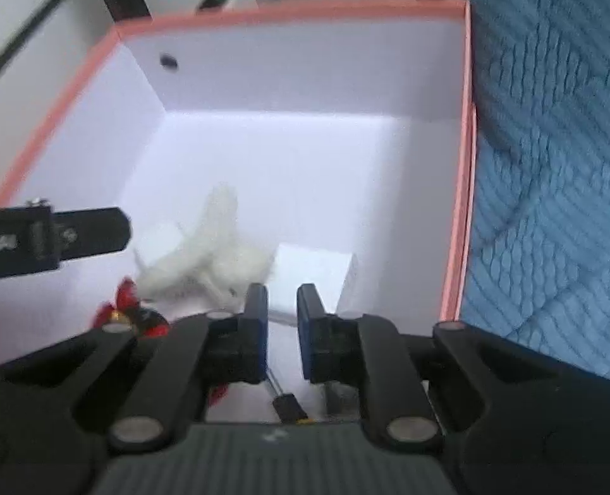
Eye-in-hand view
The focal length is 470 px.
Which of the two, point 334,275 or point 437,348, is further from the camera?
point 334,275
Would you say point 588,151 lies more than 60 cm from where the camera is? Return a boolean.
False
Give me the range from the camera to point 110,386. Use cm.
7.4
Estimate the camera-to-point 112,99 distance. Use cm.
39.4
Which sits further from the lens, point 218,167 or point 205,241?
point 218,167
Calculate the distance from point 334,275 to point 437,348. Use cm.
20.8
